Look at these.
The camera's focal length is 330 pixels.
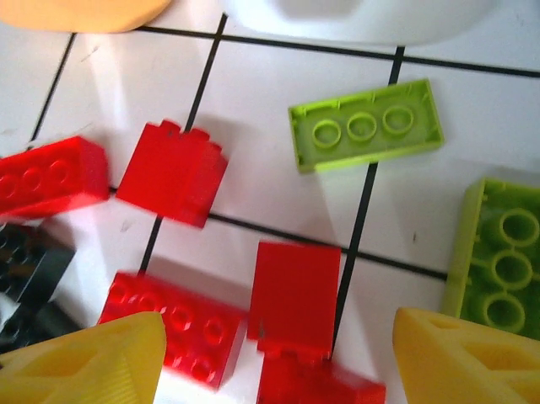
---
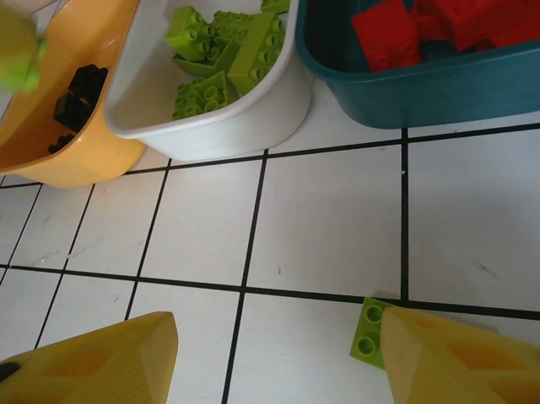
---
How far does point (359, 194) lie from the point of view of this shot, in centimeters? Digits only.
20.9
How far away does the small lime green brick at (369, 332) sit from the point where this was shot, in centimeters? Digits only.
16.7
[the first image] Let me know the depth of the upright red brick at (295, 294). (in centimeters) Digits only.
12.6
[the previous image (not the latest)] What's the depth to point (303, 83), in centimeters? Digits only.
17.3
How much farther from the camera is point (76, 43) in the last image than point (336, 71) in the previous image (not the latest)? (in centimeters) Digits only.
24.3
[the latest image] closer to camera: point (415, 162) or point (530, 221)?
point (530, 221)
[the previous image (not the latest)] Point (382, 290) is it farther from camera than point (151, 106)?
no
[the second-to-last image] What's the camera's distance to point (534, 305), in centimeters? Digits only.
11.9
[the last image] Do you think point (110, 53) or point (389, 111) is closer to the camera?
point (389, 111)
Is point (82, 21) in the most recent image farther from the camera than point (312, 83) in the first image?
yes
